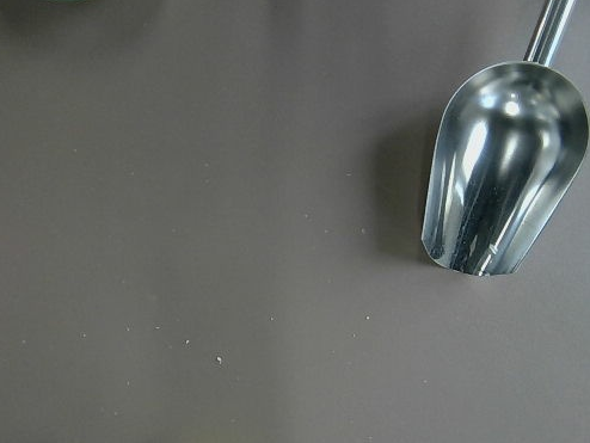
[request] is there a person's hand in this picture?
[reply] no, there's no hand in view.
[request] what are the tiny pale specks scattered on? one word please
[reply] surface
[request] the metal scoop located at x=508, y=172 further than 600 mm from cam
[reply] no
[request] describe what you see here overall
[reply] a shiny metal scoop lies at the upper right of a plain grey-brown surface. small pale specks are scattered around, and a bit of something dark green peeks in at the top left corner. the rest of the surface is mostly empty.
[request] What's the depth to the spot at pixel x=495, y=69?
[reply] 351 mm or so.
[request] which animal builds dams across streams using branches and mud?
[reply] the beaver
